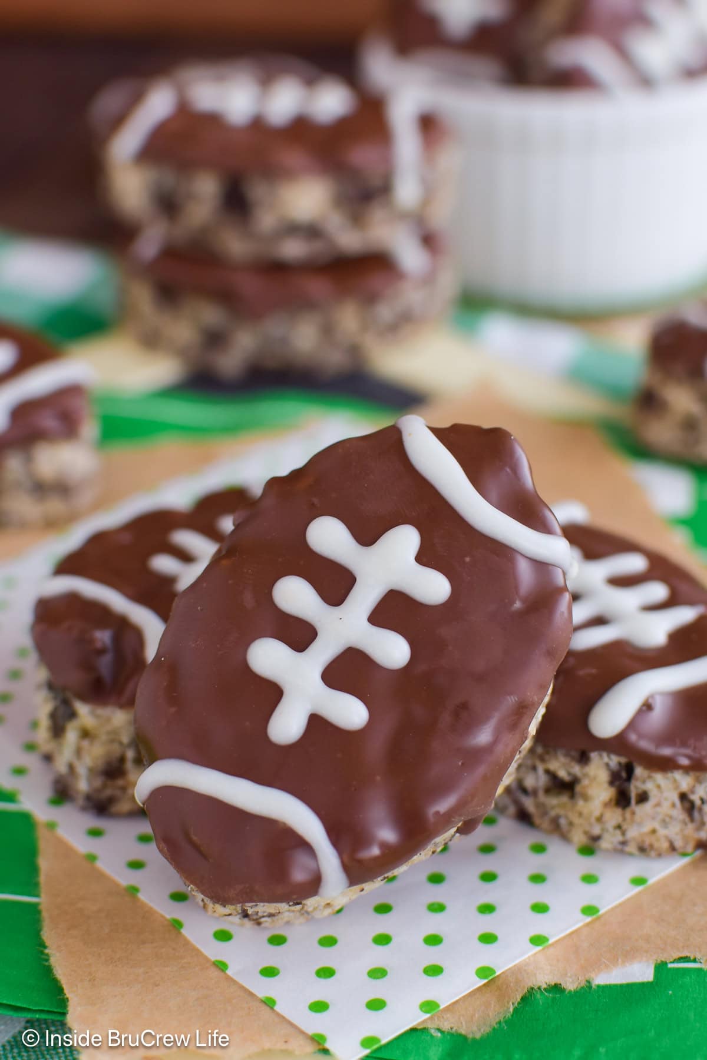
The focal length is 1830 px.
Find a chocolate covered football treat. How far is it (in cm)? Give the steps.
Position in the image: (352, 670)
Edges: (200, 899), (509, 437)
Span in the image = √((509 − 200)² + (899 − 437)²) = 556 px
Physical span ≈ 8.0 cm
Distance = focal length × physical span ÷ span in the image = 1830 × 8.0 ÷ 556 = 26.3 cm
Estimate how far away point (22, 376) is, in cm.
39.8
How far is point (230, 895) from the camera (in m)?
0.259
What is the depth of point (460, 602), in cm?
26.7
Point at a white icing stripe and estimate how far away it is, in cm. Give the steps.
Position in the image: (342, 625)
Edges: (271, 740), (403, 526)
Span in the image = √((403 − 271)² + (740 − 526)²) = 251 px
Physical span ≈ 3.7 cm
Distance = focal length × physical span ÷ span in the image = 1830 × 3.7 ÷ 251 = 27.0 cm
